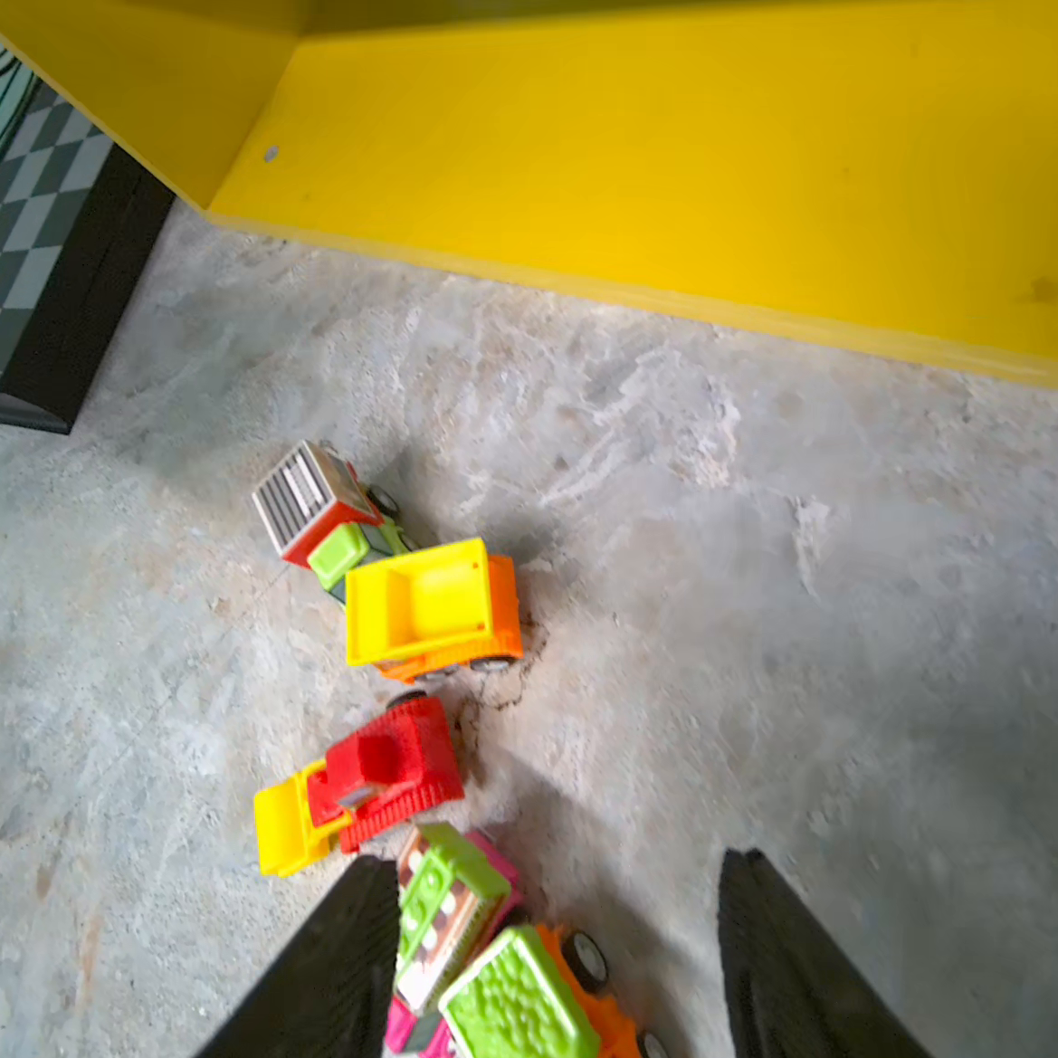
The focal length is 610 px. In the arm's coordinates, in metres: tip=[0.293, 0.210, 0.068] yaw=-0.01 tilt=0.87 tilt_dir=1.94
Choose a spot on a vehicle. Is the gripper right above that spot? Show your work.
Vehicle: at (431, 616)
Spot straight below the gripper: (657, 837)
Gap right in the image ≈ -0.056 m
Gap up in the image ≈ 0.052 m
Image right, in the arm's axes = (cos(yaw), sin(yaw)) = (cos(-0.01), sin(-0.01)) = (1.000, -0.010)
Image up, in the arm's axes = (-sin(yaw), cos(yaw)) = (0.010, 1.000)
Move = gap right × image right + gap up × image up = -0.056 × (1.000, -0.010) + 0.052 × (0.010, 1.000) = (-0.055, 0.053) m
New position = tip + move = (0.293, 0.210) + (-0.055, 0.053) = (0.238, 0.263) m
Distance to move = √((-0.055)² + 0.053²) = 0.076 m
Lined up (within 0.02 m)? 0.076 ≥ 0.02, so no
